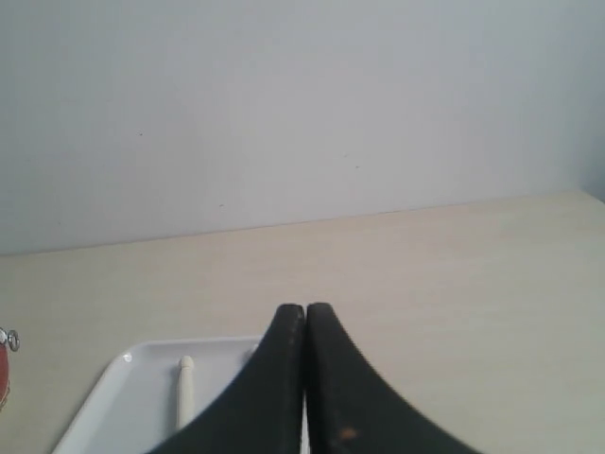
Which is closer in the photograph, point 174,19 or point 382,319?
point 382,319

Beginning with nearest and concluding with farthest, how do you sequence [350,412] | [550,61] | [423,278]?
[350,412] → [423,278] → [550,61]

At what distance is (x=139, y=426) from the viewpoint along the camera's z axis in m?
0.37

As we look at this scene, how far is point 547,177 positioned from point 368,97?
296 millimetres

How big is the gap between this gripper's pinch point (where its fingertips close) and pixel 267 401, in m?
0.05

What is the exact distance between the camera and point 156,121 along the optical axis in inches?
25.00

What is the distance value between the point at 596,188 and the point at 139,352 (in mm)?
664

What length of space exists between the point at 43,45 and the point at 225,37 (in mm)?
228

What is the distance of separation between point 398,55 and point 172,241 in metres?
0.41

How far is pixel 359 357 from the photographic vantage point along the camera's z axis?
90 mm

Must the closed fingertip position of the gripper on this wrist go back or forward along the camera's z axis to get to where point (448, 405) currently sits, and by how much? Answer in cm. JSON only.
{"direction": "forward", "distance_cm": 24.0}

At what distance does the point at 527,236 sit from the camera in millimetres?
590

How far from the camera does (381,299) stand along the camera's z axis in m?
0.50

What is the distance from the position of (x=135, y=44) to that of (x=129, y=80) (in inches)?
1.85

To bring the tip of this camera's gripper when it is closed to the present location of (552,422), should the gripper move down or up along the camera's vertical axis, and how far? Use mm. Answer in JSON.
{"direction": "down", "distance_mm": 119}

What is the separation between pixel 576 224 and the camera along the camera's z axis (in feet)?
1.99

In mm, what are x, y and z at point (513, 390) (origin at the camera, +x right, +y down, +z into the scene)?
(166, 141, 368)

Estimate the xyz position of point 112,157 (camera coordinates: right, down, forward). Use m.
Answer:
(-0.265, -0.074, 0.657)

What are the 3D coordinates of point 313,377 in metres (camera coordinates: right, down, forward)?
(0.003, 0.033, 0.093)

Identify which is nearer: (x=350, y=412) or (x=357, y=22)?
(x=350, y=412)

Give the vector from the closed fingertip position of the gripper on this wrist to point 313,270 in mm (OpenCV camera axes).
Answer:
(14, 40, 452)

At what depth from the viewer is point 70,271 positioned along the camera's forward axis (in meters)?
0.64

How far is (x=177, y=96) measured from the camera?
62.0 centimetres

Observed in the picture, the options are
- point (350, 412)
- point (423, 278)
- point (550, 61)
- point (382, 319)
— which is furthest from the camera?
point (550, 61)

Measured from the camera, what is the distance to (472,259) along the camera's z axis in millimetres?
554

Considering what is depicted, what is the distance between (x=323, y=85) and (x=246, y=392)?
0.58 meters

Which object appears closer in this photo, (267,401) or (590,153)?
(267,401)
